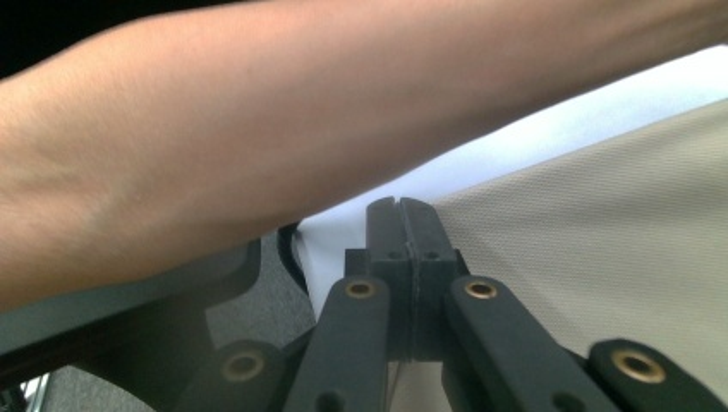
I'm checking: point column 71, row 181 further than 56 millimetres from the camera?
yes

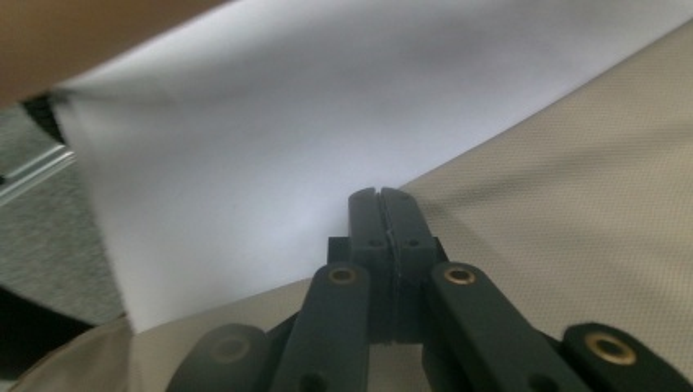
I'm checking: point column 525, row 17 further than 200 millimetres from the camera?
no

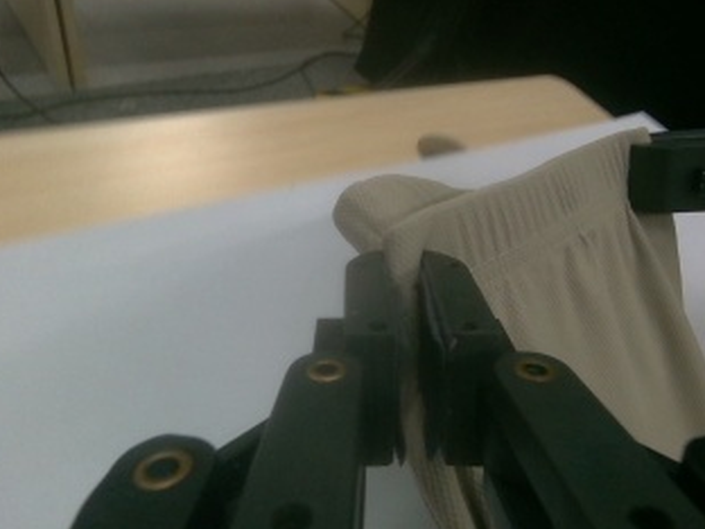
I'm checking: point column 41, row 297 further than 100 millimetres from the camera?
yes

